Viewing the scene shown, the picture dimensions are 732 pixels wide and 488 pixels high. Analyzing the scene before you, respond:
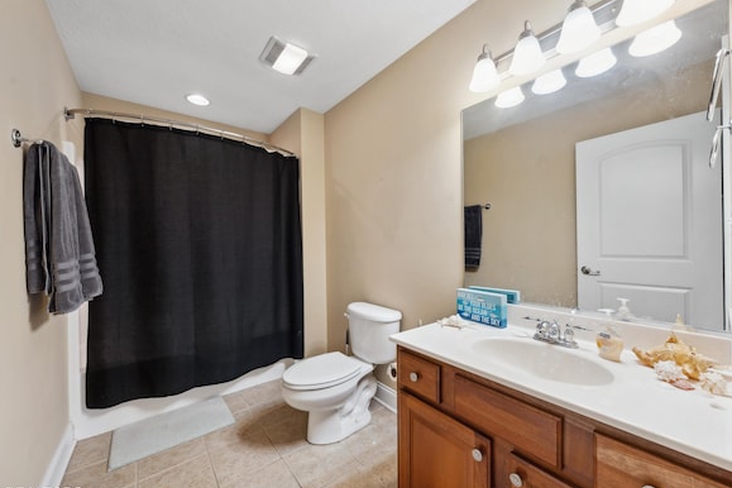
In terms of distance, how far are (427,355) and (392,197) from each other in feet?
3.60

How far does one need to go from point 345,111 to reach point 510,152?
1355 millimetres

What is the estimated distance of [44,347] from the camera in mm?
1347

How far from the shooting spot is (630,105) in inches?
40.6

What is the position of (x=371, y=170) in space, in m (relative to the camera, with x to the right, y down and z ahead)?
(0.04, -0.51, 2.06)

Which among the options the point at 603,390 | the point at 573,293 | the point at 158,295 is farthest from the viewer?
the point at 158,295

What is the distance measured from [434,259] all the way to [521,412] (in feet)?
3.14

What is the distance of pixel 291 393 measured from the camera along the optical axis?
156cm

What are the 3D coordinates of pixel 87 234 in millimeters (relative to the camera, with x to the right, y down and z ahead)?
(-1333, -43, 1456)

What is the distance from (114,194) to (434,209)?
6.28ft

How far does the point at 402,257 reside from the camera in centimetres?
185

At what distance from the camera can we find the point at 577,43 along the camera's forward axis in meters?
1.06

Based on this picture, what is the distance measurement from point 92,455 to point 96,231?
1.24 metres

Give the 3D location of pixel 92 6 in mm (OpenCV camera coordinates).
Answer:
(-1270, -1103, 1430)

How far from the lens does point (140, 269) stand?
1.91 metres

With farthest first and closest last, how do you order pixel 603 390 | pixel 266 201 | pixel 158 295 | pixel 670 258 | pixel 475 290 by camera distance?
pixel 266 201
pixel 158 295
pixel 475 290
pixel 670 258
pixel 603 390

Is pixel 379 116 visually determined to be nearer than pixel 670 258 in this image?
No

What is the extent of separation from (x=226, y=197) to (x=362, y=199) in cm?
99

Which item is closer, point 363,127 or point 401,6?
point 401,6

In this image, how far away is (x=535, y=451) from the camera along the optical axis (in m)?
0.76

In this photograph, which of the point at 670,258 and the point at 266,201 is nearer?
the point at 670,258

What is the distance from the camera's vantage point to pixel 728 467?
1.60ft

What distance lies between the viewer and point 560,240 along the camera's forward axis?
1210mm
